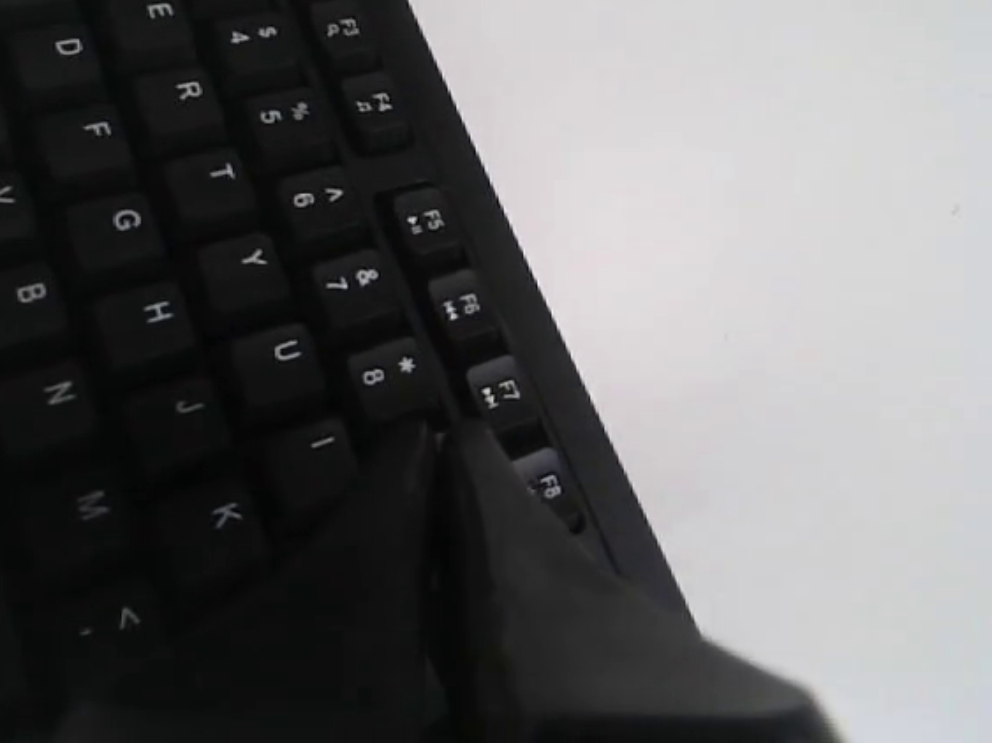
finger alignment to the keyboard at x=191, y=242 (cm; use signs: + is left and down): +4.5, -2.4
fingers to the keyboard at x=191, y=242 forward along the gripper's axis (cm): 5.5
